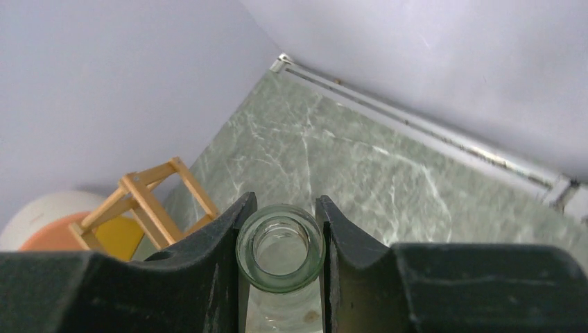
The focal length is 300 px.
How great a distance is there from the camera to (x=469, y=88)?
1.143 feet

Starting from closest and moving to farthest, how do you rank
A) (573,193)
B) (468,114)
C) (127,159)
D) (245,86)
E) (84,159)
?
(573,193) < (468,114) < (84,159) < (127,159) < (245,86)

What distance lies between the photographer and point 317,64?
2.110 feet

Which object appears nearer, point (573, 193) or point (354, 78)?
point (573, 193)

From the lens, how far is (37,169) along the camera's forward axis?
23.00 inches

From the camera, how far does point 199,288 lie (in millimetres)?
65

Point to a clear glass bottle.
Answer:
[281,286]

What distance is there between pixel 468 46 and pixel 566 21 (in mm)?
88

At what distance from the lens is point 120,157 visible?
2.161ft

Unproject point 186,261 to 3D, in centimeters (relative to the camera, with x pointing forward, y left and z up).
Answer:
(6.8, 2.6, -2.2)

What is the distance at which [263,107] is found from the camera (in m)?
0.69

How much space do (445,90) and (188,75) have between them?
1.708 ft

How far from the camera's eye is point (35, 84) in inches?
20.67

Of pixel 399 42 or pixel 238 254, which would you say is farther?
pixel 399 42

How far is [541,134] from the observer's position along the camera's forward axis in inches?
13.06

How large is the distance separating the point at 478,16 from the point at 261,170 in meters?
0.44

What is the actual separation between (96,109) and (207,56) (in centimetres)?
24.9

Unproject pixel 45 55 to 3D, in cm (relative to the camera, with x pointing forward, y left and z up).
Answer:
(51.5, 43.9, 19.0)
